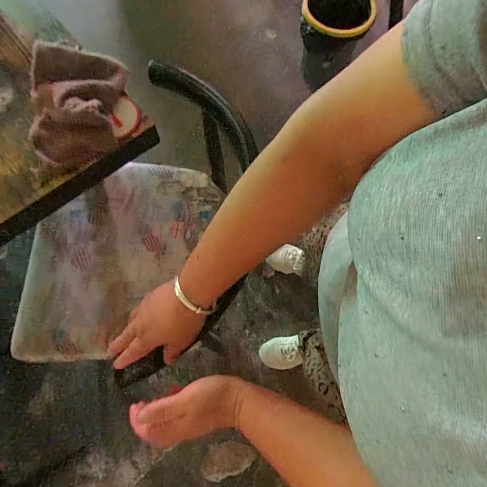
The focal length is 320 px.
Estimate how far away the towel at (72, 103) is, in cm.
49.0
